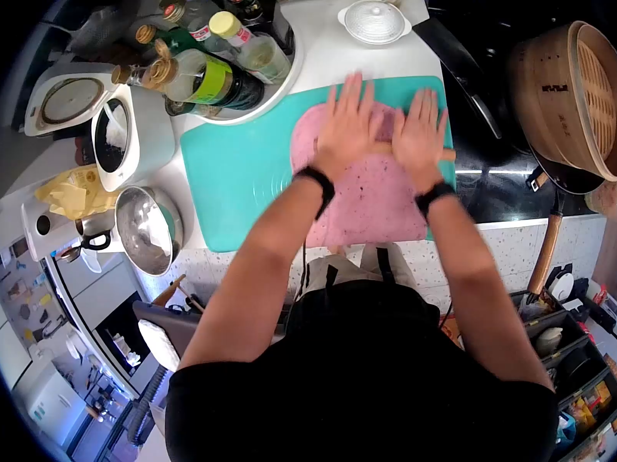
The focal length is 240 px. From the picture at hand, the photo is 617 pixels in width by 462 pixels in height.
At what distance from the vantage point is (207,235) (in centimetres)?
57.2

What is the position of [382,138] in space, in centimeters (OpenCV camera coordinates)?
(14.1, -18.1, 42.0)

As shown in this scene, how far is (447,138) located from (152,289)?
2.514 meters

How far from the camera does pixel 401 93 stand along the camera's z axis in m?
0.357

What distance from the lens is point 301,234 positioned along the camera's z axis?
1.089 ft

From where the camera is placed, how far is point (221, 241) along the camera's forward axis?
569 mm

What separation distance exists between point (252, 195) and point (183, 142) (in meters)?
0.233

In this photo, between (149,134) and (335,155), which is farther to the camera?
(149,134)

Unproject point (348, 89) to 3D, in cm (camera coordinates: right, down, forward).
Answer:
(6.4, -24.8, 35.6)

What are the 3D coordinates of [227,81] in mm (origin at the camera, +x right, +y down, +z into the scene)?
(-128, -221, 289)

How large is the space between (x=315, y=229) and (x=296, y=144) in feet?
0.612

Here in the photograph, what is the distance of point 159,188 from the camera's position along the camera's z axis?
566mm

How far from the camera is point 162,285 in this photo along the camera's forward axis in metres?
1.872

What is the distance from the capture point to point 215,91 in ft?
0.906

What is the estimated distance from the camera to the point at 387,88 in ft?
1.204

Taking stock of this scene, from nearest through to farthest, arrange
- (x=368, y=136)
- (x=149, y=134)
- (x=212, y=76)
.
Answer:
(x=212, y=76) < (x=368, y=136) < (x=149, y=134)

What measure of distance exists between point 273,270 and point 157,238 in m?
0.548

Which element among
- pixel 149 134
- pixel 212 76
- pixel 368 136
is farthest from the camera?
pixel 149 134

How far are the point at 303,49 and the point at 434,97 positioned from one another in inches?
10.90

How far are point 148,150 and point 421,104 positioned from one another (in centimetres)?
65.7

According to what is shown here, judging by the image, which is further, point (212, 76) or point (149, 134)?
point (149, 134)

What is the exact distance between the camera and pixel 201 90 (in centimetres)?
24.4
